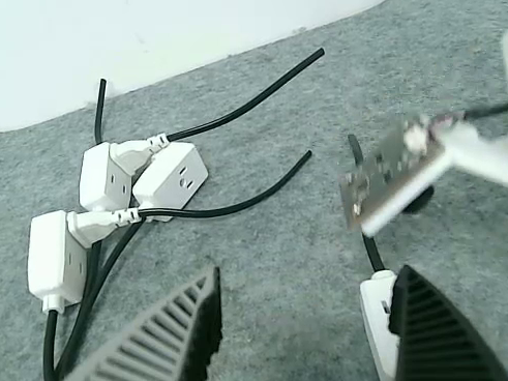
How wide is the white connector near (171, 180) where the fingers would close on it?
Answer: 3.4 cm
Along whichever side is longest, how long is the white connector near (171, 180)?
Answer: 5.0 cm
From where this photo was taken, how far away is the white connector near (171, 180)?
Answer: 29.1 cm
